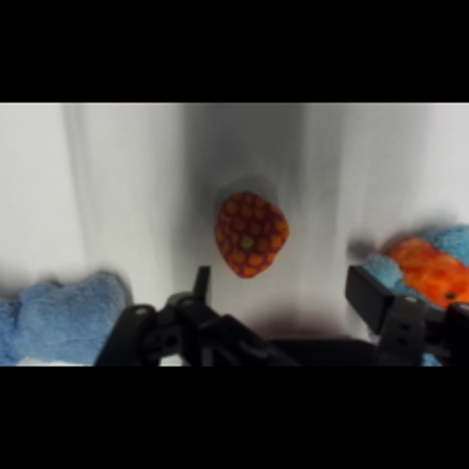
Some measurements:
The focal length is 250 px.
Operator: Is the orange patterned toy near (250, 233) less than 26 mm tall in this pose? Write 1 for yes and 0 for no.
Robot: 0
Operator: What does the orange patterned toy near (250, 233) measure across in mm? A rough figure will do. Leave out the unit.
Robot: 62
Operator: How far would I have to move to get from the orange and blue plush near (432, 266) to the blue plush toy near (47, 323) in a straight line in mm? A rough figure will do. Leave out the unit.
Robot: 324
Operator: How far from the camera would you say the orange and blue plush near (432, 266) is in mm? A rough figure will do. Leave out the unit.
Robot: 215
